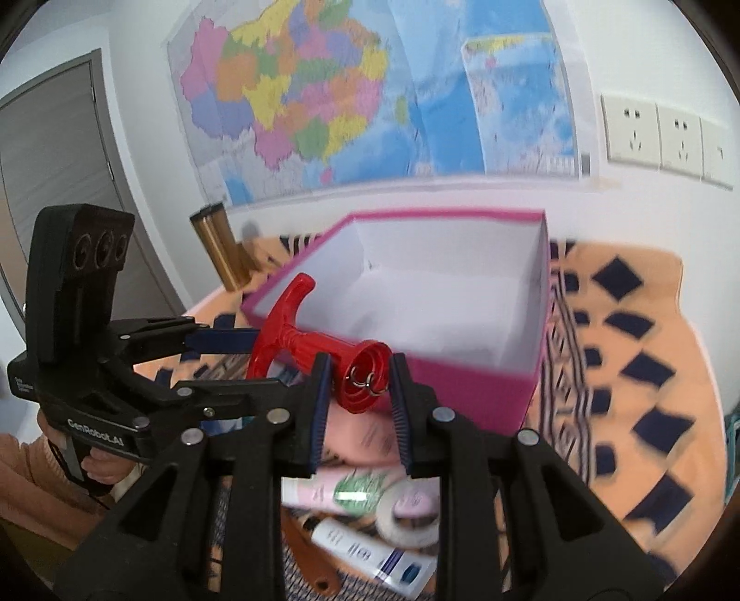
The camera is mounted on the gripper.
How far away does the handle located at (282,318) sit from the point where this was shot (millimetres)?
Somewhere near 176 millimetres.
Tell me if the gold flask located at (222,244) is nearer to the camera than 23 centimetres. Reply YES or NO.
NO
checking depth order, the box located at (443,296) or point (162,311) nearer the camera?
the box located at (443,296)
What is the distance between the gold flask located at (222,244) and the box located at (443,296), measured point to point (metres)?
It comes to 0.455 metres.
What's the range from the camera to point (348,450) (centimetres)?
Approximately 21.7 centimetres.
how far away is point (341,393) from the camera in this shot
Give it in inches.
The depth is 4.7 inches.
